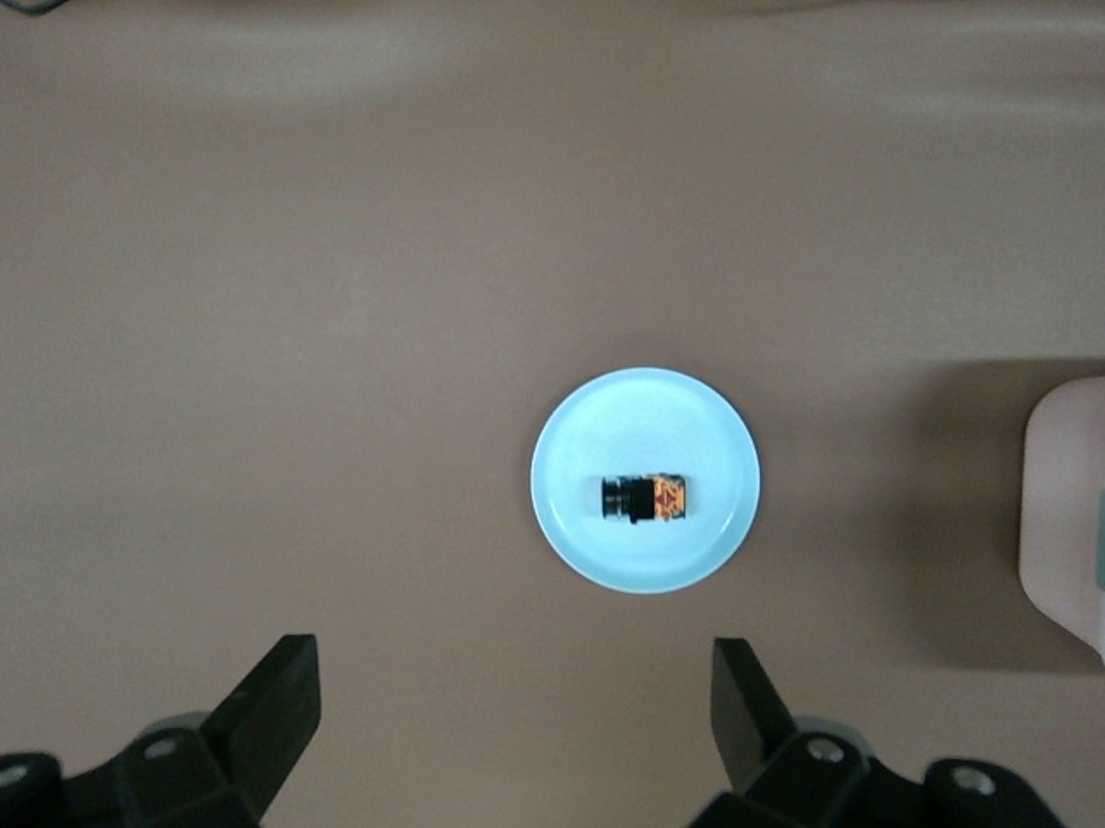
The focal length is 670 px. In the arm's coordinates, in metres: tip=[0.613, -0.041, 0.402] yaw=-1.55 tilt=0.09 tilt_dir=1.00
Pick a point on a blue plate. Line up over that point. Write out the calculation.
Blue plate: at (639, 421)
Where the gripper would land: (583, 477)
Offset right in the picture ≈ 0.047 m
Offset up in the picture ≈ 0.046 m
Picture right, in the arm's axes = (cos(yaw), sin(yaw)) = (cos(-1.55), sin(-1.55)) = (0.021, -1.000)
Picture up, in the arm's axes = (-sin(yaw), cos(yaw)) = (1.000, 0.021)
Move = offset right · picture right + offset up · picture up = 0.047 · (0.021, -1.000) + 0.046 · (1.000, 0.021) = (0.047, -0.046) m
New position = tip + move = (0.613, -0.041) + (0.047, -0.046) = (0.660, -0.087) m
Length of the move = √(0.047² + (-0.046)²) = 0.066 m
Lined up before moving (within 0.02 m)? 0.066 ≥ 0.02, so no
